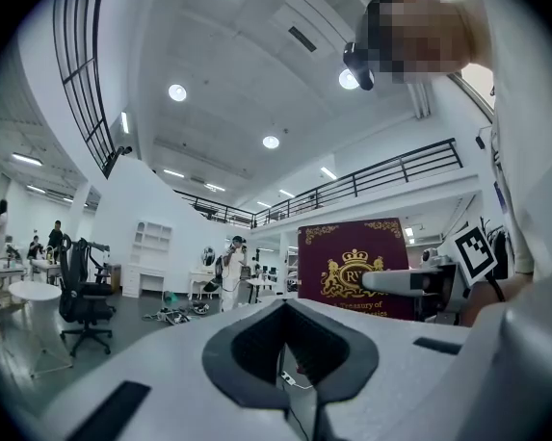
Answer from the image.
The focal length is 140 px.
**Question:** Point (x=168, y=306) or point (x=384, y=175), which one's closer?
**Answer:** Point (x=168, y=306)

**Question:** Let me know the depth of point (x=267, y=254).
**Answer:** 9.20 meters

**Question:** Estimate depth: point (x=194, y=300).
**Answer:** 3.32 meters

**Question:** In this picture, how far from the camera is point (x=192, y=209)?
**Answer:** 4.24 meters

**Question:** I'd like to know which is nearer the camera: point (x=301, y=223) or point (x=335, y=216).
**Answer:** Point (x=335, y=216)

